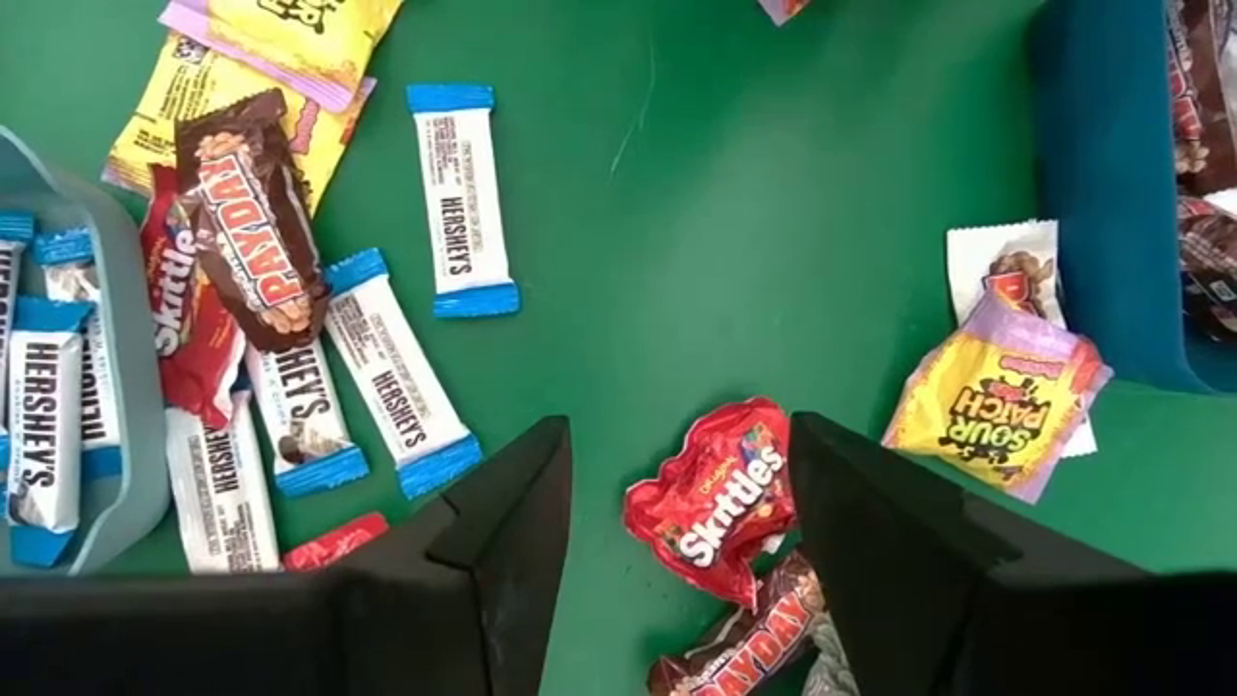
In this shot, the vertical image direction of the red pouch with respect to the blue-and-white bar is down.
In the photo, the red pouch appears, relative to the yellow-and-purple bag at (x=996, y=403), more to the left.
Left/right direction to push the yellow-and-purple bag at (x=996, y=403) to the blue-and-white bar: left.
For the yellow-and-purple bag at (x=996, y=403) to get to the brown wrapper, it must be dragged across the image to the left.
